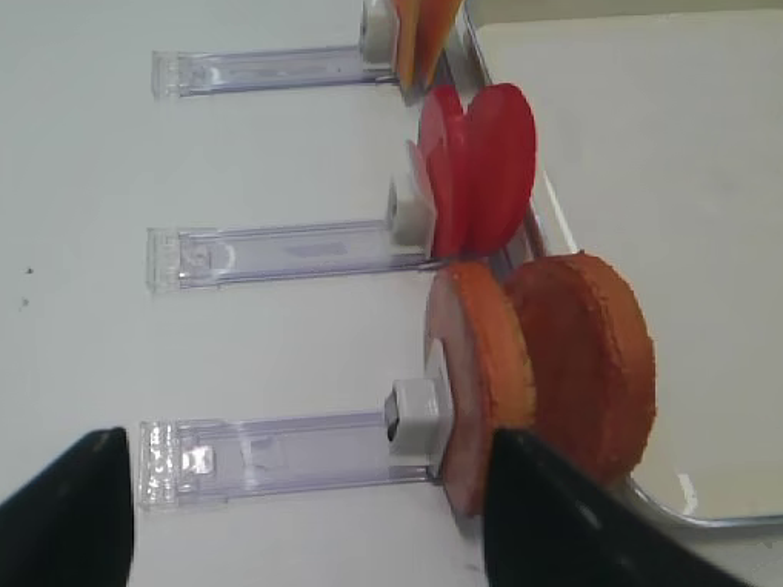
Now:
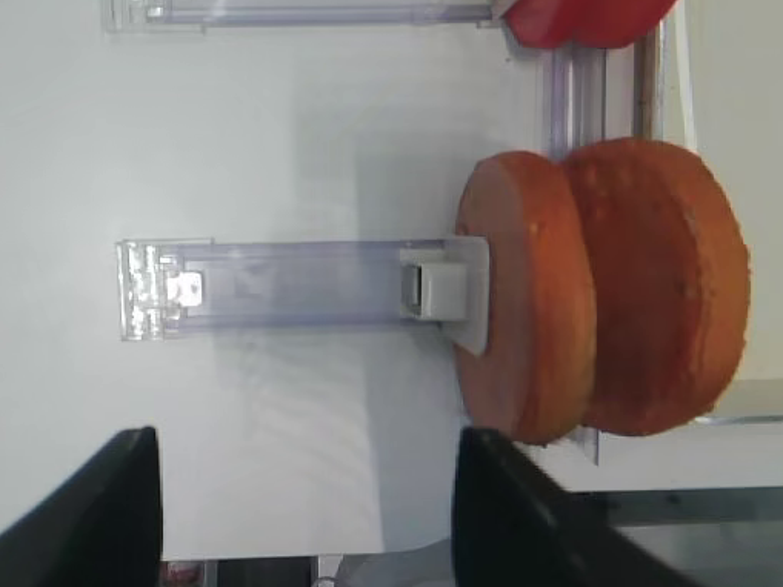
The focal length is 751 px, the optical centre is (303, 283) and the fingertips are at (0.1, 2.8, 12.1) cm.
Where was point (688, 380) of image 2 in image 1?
[617, 372]
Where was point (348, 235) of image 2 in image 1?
[337, 411]
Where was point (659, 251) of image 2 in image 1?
[564, 299]
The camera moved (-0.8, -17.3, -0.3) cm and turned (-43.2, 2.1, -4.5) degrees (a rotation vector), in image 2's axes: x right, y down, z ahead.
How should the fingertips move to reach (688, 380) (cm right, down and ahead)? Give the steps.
In image 1: (617, 372)
Lens distortion: small
Corrected for the turn = (617, 372) rotated by (43.2, -2.1, 4.5) degrees = (664, -234)
Shift in y = -234 - 380 = -614 px
Pixels from centre = -234 - 283 = -517 px
Depth = (focal length * move down - pixels from centre * move ahead) / shift = (751 * (-17.3) - (-517) * (-0.3)) / (-614) = (-12992.3 - 155.1) / (-614) = -13147.4 / (-614) = 21.4 cm
Right of the camera = (x - centre x) * depth / focal length = (688 - 303) * 21.4 / 751 = 11.0 cm
Down from the camera = (y - centre y) * depth / focal length = (380 - 283) * 21.4 / 751 = 2.8 cm
Offset = (right, down, depth) - fingertips = (11.0, 2.8, 21.4) - (0.1, 2.8, 12.1) = (10.9, 0.0, 9.3) cm
Is that point where the fingertips would close? no
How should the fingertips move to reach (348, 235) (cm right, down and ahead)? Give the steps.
In image 1: (337, 411)
Lens distortion: small
Corrected for the turn = (337, 411) rotated by (43.2, -2.1, 4.5) degrees = (326, -212)
Shift in y = -212 - 235 = -447 px
Pixels from centre = -212 - 283 = -495 px
Depth = (focal length * move down - pixels from centre * move ahead) / shift = (751 * (-17.3) - (-495) * (-0.3)) / (-447) = (-12992.3 - 148.5) / (-447) = -13140.8 / (-447) = 29.4 cm
Right of the camera = (x - centre x) * depth / focal length = (348 - 303) * 29.4 / 751 = 1.8 cm
Down from the camera = (y - centre y) * depth / focal length = (235 - 283) * 29.4 / 751 = -1.9 cm
Offset = (right, down, depth) - fingertips = (1.8, -1.9, 29.4) - (0.1, 2.8, 12.1) = (1.7, -4.7, 17.3) cm
Is that point where the fingertips would close? no
